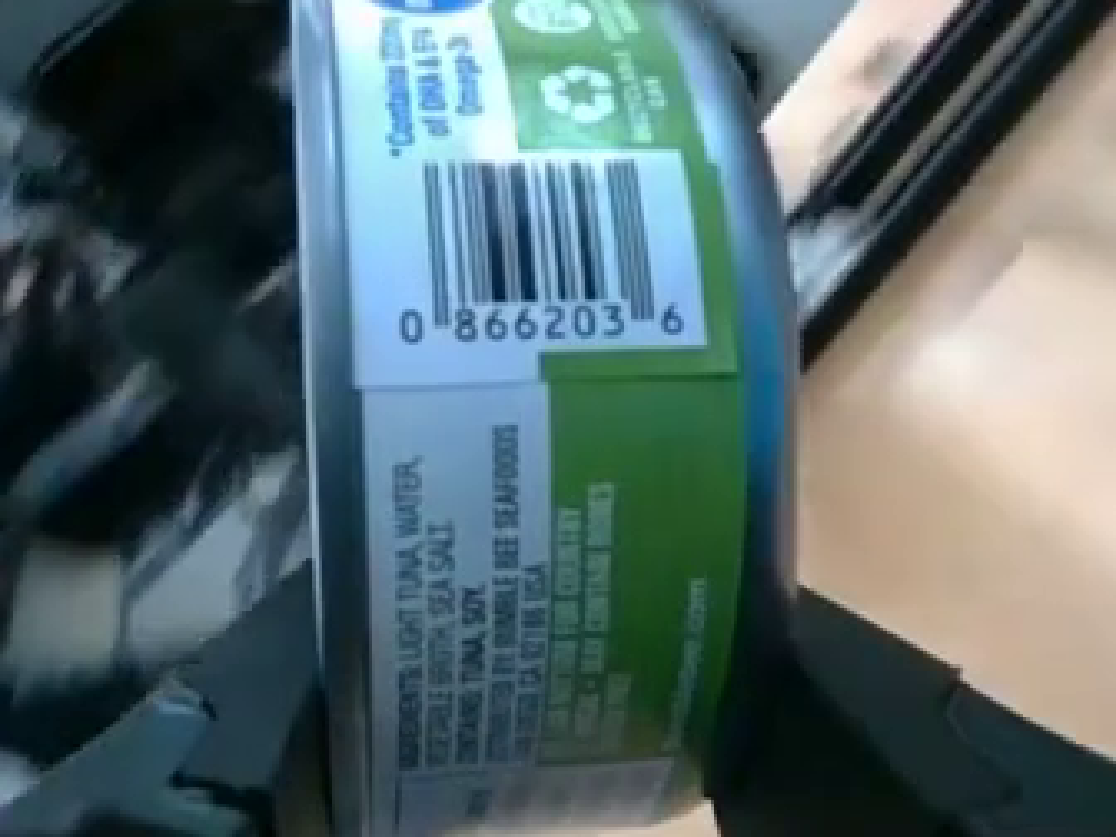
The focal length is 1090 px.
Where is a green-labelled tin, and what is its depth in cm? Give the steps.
Pixel: (536, 396)
Edge pixels: (303, 412), (791, 398)
Apparent size = sqrt((791 - 303)^2 + (412 - 398)^2) = 488 px
Actual size: about 3.5 cm
Distance from the camera = focal length * actual size / apparent size = 1090 * 3.5 / 488 = 7.8 cm
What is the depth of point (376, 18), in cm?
8.5
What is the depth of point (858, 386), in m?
0.52
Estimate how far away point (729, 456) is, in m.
0.08
